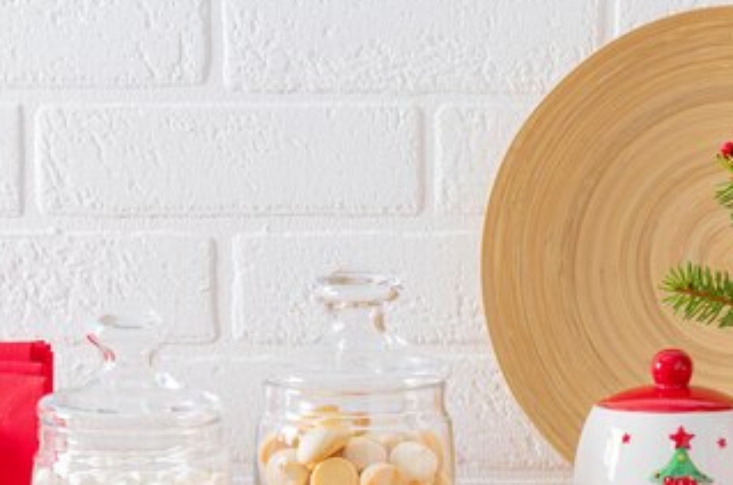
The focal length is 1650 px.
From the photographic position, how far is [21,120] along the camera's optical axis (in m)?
1.37

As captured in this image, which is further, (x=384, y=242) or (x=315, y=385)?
(x=384, y=242)

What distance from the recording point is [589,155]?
1.31 m

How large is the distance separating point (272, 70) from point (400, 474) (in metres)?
0.42

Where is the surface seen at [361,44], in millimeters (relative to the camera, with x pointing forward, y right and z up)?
(1347, -3, 160)

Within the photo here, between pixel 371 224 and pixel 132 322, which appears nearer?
pixel 132 322

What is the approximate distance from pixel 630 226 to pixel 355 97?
0.25 meters

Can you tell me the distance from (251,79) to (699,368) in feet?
1.42

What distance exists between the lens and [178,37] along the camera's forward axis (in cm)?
135

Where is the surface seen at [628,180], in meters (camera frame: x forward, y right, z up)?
(1.31, 0.21, 0.05)

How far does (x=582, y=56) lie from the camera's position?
4.38 feet

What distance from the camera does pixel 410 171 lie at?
4.42 feet

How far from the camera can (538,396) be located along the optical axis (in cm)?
130

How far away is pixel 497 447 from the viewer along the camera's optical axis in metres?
1.36

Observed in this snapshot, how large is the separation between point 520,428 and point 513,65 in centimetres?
30

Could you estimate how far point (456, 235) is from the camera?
135 cm

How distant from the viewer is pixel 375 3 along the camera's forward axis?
1346 mm

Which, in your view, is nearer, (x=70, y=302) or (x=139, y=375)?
(x=139, y=375)

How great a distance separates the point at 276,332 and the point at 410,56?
0.25m

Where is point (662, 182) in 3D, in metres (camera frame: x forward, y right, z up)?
(1.32, 0.24, 0.05)

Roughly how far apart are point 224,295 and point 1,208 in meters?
0.20
